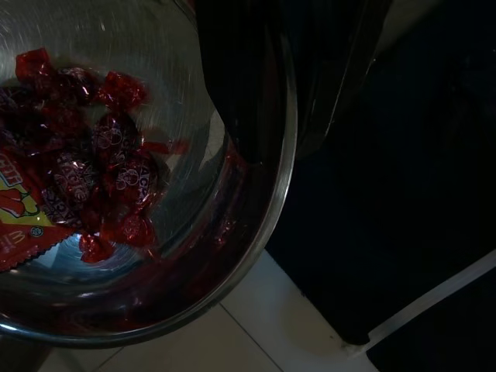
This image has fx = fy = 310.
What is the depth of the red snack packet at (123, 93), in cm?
12.9
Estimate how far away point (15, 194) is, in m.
0.138
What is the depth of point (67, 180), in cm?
13.9
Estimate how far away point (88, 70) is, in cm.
13.6
